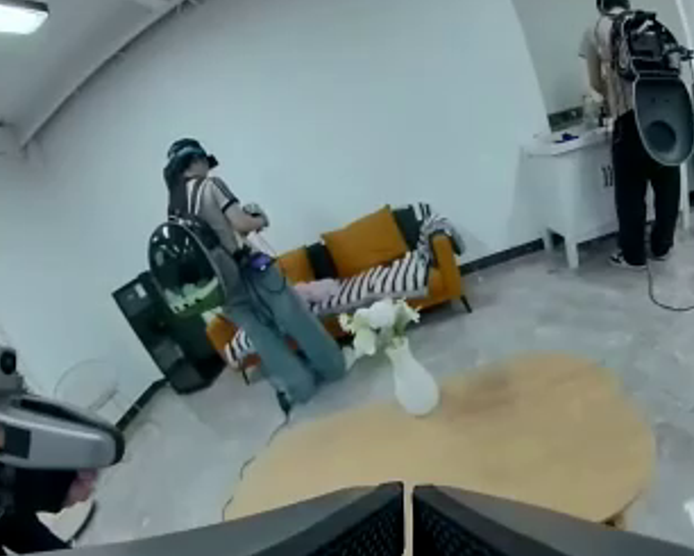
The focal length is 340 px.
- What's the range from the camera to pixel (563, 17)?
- ~188 centimeters.
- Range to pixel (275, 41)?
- ~219 centimeters.
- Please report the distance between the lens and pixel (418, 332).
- ~207 centimeters.
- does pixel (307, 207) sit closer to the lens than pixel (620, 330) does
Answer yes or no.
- No.
